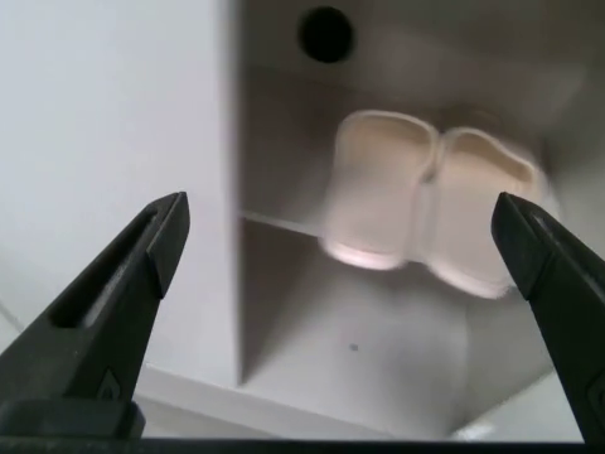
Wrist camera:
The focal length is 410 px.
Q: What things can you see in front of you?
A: I can see a pair of pale slippers in a light-coloured compartment with a dark round hole, and my two black gripper fingers.
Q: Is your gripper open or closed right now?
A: Open
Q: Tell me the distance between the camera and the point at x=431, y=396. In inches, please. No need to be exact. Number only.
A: 17
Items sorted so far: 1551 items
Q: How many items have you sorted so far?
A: 1551 items
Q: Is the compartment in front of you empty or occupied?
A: Occupied
